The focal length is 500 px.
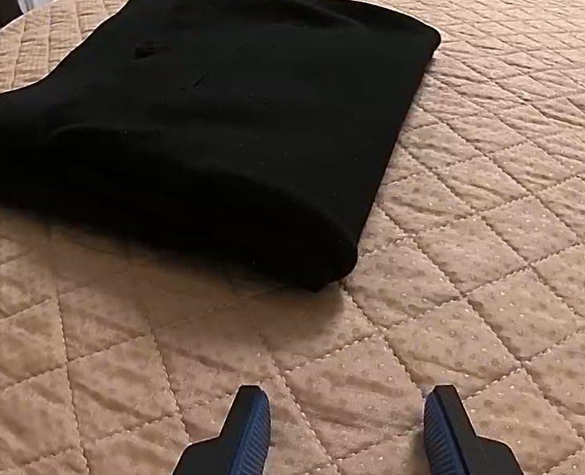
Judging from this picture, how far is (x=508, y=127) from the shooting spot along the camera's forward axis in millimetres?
222

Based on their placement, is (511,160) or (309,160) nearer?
(309,160)

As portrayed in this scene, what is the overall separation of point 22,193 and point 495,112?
0.227 m

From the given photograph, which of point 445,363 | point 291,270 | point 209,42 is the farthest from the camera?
point 209,42

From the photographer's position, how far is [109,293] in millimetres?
159

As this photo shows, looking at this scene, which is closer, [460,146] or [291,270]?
[291,270]

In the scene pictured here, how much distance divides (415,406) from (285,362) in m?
0.038

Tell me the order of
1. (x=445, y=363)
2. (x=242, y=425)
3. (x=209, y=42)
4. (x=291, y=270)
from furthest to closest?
1. (x=209, y=42)
2. (x=291, y=270)
3. (x=445, y=363)
4. (x=242, y=425)

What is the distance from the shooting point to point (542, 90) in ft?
0.827

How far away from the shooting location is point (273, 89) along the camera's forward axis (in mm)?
191

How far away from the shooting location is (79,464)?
0.377 ft

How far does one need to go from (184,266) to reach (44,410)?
67 millimetres

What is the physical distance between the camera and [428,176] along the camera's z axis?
0.639 ft

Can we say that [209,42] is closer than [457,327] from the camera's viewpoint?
No

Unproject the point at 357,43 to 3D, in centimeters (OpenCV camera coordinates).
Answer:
(3.1, -9.7, 23.3)

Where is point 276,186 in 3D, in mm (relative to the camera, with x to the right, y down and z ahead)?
(-5, -15, 146)

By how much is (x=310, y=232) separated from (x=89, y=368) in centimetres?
7.8

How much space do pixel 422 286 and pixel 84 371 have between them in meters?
0.108

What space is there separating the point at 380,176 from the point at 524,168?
7.5 cm

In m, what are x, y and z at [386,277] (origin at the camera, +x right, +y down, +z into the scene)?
(0.030, 0.012, 0.156)

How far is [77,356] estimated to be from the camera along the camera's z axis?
14.1cm

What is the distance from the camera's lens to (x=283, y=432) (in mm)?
120

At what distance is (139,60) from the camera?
23.8 cm
